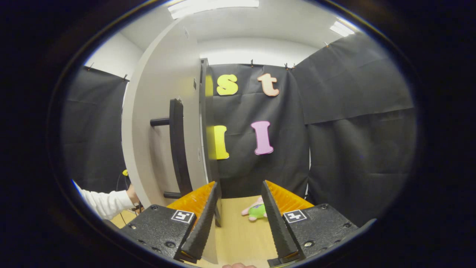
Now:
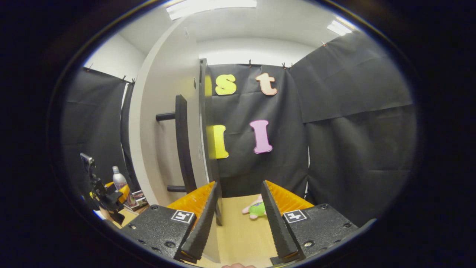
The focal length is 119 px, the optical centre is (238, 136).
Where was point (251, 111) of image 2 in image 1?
[252, 111]
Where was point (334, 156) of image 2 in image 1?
[336, 159]
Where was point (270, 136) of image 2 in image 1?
[271, 138]
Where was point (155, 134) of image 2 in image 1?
[150, 139]
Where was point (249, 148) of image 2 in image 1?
[250, 149]
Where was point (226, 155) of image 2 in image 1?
[226, 155]
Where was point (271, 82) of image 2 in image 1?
[273, 83]
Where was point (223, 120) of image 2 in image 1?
[224, 120]
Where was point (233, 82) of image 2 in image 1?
[235, 82]
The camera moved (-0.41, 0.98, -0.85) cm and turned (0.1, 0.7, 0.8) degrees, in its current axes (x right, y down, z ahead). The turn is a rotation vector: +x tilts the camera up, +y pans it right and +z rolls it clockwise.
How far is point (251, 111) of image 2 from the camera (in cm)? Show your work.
Same point in image 1: (252, 111)
Lens distortion: small
With the camera's turn undone = (252, 111) rotated by (-0.1, -0.7, -0.8) degrees = (250, 111)
Shift in x = 250 - 251 = -1 px, too small to triangulate
Depth by eye ≈ 106.3 cm
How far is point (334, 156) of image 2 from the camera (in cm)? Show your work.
Same point in image 1: (336, 159)
Lens distortion: too large to triangulate
Depth by eye ≈ 70.9 cm
